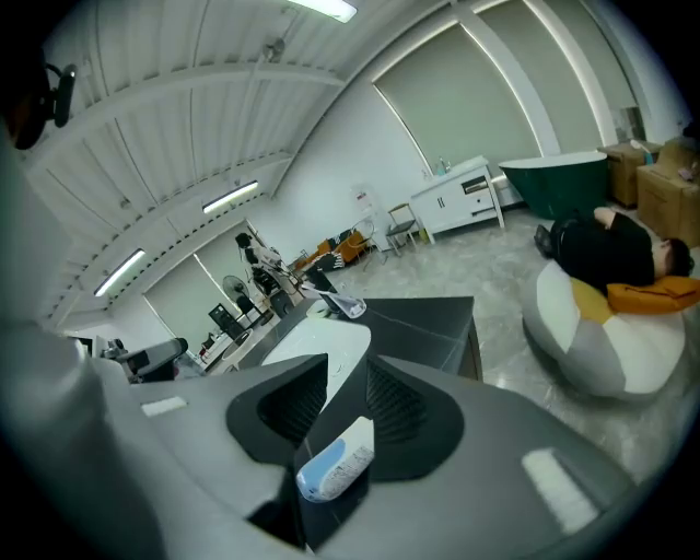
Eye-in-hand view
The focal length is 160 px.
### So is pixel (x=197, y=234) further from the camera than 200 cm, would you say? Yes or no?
Yes.

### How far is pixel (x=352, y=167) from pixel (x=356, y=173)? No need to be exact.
11 cm.

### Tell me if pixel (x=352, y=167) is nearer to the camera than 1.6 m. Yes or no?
No.

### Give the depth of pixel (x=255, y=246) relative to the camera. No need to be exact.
186 cm.

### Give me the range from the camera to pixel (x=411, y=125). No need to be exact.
167 cm.

